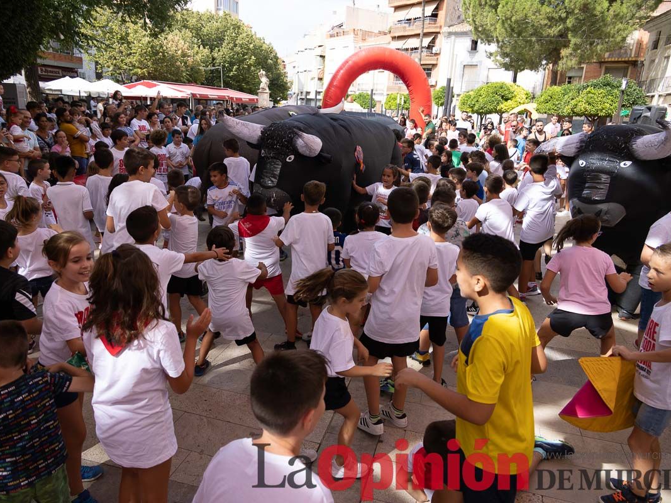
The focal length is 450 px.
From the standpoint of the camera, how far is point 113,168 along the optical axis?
21.4 feet

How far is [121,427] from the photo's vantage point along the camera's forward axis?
2033 mm

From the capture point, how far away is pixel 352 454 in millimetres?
3010

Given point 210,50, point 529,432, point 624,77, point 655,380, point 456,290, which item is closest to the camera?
point 529,432

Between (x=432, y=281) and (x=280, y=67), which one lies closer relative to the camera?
(x=432, y=281)

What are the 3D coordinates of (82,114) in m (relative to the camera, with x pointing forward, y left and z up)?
(11.13, 6.35, 3.43)

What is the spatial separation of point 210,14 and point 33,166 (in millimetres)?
45505

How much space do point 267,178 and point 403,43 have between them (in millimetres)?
46505

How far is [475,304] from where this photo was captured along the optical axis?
562 cm

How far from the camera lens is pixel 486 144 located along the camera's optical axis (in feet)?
40.5

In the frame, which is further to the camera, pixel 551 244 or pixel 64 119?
pixel 64 119

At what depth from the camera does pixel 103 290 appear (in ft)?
6.54

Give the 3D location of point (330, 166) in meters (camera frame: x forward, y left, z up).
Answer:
(6.04, 0.07, 1.13)

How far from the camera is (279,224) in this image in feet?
14.9

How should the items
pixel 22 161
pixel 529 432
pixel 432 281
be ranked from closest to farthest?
pixel 529 432 → pixel 432 281 → pixel 22 161

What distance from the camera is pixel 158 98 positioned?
19.9 metres

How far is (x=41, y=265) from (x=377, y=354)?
9.30 feet

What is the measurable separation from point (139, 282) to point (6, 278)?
1131mm

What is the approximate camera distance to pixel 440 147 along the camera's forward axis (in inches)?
339

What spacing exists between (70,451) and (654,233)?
4.68 metres

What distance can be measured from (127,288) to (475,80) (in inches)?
1770

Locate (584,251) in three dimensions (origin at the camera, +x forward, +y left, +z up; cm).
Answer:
(373, -201, 0)

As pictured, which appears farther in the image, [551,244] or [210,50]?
[210,50]
